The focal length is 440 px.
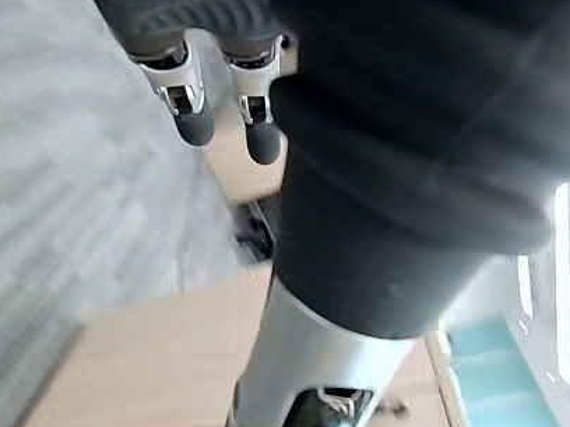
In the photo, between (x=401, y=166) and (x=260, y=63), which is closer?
(x=401, y=166)

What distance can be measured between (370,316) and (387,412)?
546 mm

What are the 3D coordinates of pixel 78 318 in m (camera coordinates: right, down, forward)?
(-0.552, 0.284, 1.165)

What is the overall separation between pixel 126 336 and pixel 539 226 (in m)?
0.949

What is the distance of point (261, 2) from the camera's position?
0.081 meters

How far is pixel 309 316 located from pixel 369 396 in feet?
0.062

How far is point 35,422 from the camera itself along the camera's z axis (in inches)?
30.24

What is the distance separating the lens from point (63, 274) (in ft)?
3.836

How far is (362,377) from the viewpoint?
0.217ft

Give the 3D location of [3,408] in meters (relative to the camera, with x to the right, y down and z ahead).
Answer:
(-0.577, 0.400, 0.873)

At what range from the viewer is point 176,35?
150 millimetres

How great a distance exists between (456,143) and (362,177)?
0.036 ft

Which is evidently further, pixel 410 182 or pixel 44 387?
pixel 44 387

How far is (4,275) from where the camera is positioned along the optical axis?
99.8 cm

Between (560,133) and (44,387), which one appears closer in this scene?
(560,133)

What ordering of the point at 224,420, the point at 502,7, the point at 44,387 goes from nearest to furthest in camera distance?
1. the point at 502,7
2. the point at 224,420
3. the point at 44,387

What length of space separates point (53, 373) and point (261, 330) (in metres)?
1.087

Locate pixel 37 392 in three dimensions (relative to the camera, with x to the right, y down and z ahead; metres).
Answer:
(-0.519, 0.376, 0.893)

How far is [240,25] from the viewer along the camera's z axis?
3.75 inches

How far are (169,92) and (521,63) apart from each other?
0.500 ft

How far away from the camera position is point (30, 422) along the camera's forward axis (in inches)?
30.51

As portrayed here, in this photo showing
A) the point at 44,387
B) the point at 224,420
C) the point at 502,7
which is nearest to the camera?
the point at 502,7

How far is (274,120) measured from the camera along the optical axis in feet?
0.210
